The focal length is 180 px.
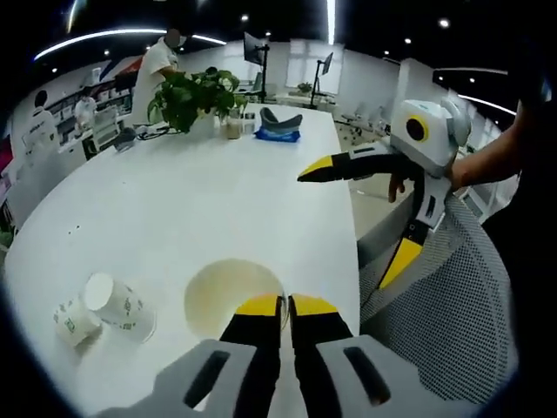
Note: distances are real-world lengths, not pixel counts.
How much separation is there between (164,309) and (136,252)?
0.398ft

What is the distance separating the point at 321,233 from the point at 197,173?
34.6 centimetres

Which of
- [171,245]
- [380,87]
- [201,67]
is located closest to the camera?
[171,245]

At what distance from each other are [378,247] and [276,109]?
147.8 centimetres

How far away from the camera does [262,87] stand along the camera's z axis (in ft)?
5.878

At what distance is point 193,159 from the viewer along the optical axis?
0.506 m

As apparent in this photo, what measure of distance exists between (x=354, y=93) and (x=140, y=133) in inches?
211.56

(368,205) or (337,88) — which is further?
(337,88)

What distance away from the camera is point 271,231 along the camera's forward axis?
1.021 ft

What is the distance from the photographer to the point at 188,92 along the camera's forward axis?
47.0 cm

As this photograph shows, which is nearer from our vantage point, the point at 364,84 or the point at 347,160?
the point at 347,160

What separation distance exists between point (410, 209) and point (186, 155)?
61.8cm

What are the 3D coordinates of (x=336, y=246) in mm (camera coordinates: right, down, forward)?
(90, 63, 297)

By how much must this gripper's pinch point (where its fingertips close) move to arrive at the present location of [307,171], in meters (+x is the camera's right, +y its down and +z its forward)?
(0.032, -0.095, 0.095)

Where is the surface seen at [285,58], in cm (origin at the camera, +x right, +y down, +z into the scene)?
(6.1, -453.9, 421.4)

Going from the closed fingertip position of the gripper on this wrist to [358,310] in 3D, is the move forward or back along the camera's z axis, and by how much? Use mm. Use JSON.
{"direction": "forward", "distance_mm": 82}

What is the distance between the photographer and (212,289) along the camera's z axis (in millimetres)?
119

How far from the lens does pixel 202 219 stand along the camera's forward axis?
1.030 ft

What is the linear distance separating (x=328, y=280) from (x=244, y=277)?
15.8 cm

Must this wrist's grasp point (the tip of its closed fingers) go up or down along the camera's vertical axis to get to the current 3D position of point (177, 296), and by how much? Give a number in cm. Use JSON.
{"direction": "down", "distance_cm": 6.6}

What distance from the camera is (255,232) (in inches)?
11.99

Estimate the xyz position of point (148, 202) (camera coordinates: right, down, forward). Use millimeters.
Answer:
(-301, -14, 331)

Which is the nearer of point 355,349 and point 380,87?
point 355,349

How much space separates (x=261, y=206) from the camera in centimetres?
35.9

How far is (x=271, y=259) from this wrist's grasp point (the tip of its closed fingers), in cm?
14.3

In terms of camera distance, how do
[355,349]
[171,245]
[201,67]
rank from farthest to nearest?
[201,67]
[171,245]
[355,349]

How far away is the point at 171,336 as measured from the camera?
150 millimetres
